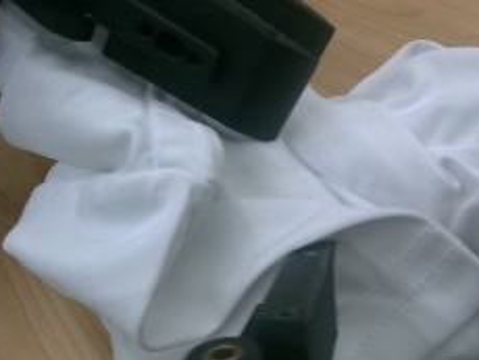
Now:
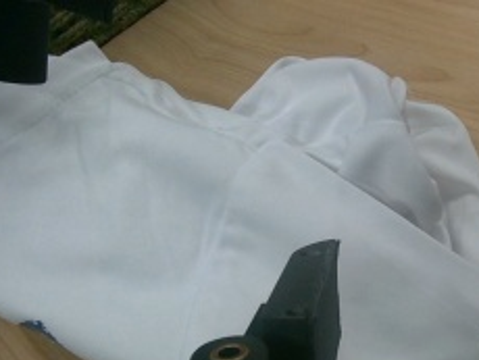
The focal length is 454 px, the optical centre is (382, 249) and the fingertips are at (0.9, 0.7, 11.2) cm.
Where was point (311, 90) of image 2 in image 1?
[458, 83]
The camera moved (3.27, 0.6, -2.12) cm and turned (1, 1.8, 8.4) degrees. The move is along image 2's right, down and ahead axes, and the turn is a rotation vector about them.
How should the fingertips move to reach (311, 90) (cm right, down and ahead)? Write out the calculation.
In image 1: (458, 83)
Lens distortion: small
With the camera's turn undone = (458, 83) rotated by (-1, -1.8, -8.4) degrees = (419, 84)
Parallax in x = 419 - 311 = 108 px
Pixels from centre = 419 - 382 = 37 px
Depth = (focal length * move right - pixels from centre * move ahead) / parallax = (454 * 3.27 - 37 * (-2.12)) / 108 = (1484.58 - (-78.44)) / 108 = 1563.02 / 108 = 14.5 cm
Right of the camera = (x - centre x) * depth / focal length = (311 - 382) * 14.5 / 454 = -2.3 cm
Down from the camera = (y - centre y) * depth / focal length = (90 - 249) * 14.5 / 454 = -5.1 cm
From the fingertips = (right, down, depth) - fingertips = (-2.3, -5.1, 14.5) - (0.9, 0.7, 11.2) = (-3.2, -5.8, 3.3) cm
Between the fingers? no
